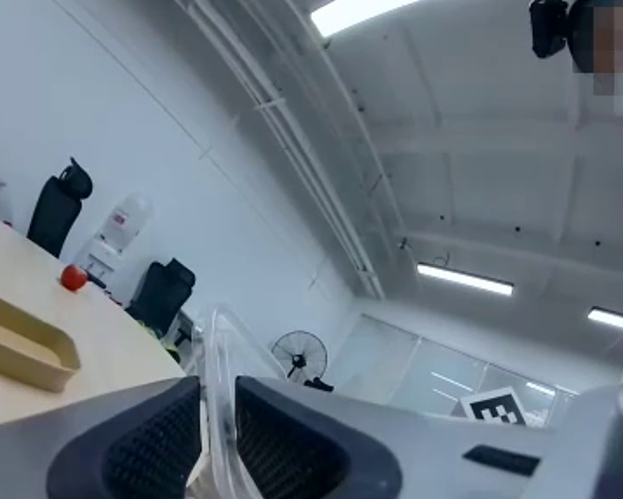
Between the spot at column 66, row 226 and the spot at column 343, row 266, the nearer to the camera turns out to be the spot at column 66, row 226.
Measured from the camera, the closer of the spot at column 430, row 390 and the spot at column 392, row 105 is the spot at column 392, row 105.
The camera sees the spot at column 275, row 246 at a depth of 3.5 meters.
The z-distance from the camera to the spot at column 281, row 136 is 2.8 meters.
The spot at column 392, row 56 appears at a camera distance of 2.6 meters.
